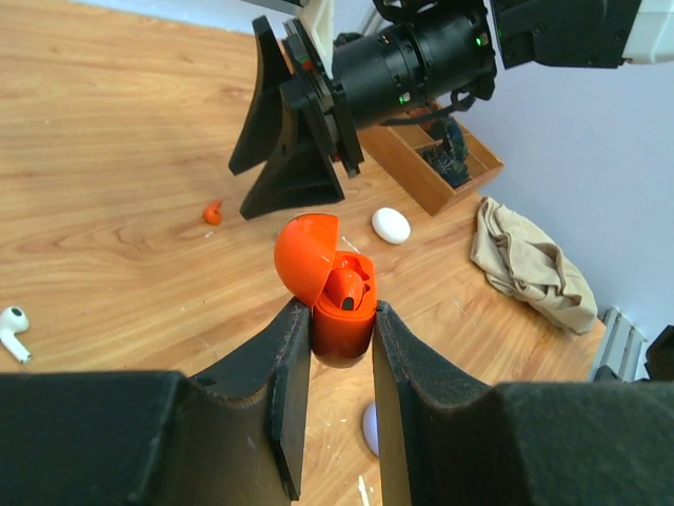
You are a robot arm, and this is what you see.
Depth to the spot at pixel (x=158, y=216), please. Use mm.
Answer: Approximately 343 mm.
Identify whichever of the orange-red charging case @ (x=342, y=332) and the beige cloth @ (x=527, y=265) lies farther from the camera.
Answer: The beige cloth lies farther out.
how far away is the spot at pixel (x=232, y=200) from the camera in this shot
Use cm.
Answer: About 39.9 cm from the camera.
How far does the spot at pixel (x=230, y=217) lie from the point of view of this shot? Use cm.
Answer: Close to 38.4 cm.
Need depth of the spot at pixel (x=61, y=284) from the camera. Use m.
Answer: About 0.268 m.
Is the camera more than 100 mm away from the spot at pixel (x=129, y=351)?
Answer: Yes
